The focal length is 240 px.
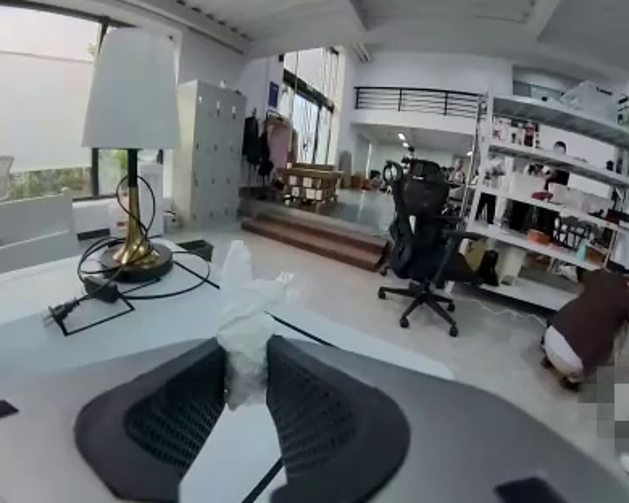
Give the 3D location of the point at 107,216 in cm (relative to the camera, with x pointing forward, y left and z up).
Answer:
(201.5, 224.2, 33.1)

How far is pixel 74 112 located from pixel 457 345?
406.8 cm

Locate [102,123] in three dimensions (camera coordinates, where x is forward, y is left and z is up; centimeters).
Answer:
(21.1, 27.2, 16.7)

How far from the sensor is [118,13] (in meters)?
1.285

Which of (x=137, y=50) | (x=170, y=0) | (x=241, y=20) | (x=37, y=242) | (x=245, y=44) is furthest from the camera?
(x=245, y=44)

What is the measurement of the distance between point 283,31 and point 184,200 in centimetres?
281.4

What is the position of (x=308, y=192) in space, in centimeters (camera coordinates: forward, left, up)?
(377.3, 7.0, 91.9)

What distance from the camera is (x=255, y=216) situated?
354.8 cm

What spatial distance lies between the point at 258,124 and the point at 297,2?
6.317 ft

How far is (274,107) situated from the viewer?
13.346ft

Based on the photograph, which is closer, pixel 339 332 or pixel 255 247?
pixel 339 332

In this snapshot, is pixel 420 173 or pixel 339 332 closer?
pixel 339 332

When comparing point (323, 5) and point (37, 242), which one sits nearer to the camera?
point (37, 242)

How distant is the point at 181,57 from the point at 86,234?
2.511m

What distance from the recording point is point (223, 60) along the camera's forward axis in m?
2.711

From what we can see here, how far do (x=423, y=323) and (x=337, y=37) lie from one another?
329.3cm

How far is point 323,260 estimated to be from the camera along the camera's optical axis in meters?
2.711

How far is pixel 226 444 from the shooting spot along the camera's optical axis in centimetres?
16.2

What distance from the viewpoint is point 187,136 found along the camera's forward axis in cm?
236.3

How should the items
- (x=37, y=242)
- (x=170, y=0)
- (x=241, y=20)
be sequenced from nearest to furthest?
(x=37, y=242)
(x=170, y=0)
(x=241, y=20)

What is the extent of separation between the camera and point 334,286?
2203 millimetres

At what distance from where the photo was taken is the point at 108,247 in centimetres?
34.3

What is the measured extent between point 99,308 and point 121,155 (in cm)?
309.5
